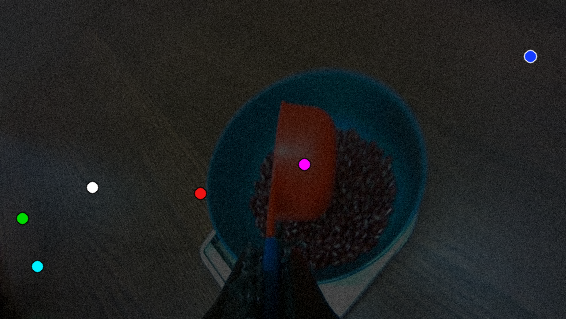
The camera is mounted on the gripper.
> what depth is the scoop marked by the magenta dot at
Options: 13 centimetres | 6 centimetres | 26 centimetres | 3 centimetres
13 centimetres
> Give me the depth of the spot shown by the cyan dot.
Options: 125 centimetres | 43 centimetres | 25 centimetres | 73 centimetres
43 centimetres
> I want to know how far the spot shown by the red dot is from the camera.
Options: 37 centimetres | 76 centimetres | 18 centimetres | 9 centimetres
37 centimetres
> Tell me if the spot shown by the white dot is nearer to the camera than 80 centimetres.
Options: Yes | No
Yes
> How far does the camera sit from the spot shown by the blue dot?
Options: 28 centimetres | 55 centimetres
28 centimetres
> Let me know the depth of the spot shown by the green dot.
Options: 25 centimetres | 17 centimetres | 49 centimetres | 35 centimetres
49 centimetres
